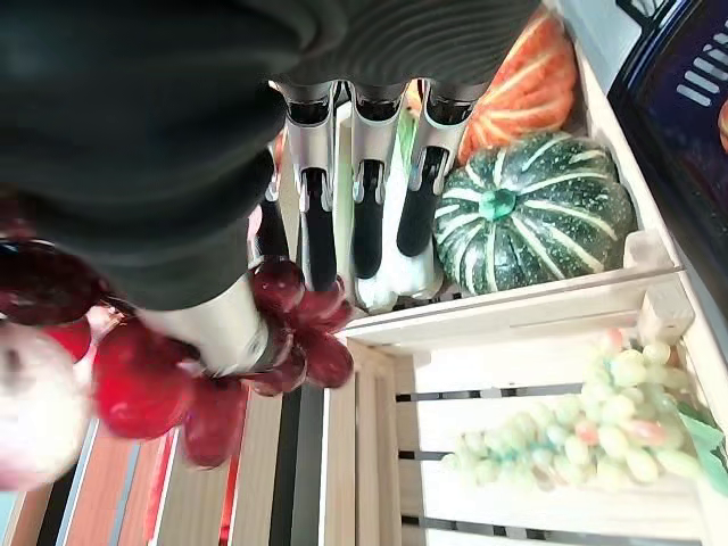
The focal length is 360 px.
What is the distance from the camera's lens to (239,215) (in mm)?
65

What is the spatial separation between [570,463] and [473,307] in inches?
7.10

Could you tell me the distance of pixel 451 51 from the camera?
70 millimetres

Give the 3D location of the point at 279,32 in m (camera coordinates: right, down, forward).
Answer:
(-0.010, -0.037, 0.051)

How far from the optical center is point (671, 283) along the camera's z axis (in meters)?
0.31

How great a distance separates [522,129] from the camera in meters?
0.47

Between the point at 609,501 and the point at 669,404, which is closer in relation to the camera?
the point at 669,404

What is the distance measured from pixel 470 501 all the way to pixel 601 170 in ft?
1.33

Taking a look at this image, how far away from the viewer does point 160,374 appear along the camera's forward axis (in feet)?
0.27

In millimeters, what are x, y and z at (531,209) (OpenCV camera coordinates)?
(205, -92, 402)

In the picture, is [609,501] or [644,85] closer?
[609,501]

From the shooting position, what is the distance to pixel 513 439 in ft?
1.37

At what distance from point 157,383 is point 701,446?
0.42 meters

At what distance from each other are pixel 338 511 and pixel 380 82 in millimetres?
433

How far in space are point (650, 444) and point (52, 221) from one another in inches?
16.99

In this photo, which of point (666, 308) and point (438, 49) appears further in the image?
point (666, 308)

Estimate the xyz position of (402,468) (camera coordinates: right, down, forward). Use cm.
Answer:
(7.7, 24.5, 50.4)

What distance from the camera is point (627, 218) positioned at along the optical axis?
366mm

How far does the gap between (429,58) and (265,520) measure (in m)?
0.44

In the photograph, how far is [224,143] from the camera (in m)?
0.06

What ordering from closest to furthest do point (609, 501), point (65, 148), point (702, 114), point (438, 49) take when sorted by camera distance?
1. point (65, 148)
2. point (438, 49)
3. point (609, 501)
4. point (702, 114)

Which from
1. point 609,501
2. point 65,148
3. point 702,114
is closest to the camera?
point 65,148

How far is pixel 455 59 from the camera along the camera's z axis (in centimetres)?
7.2
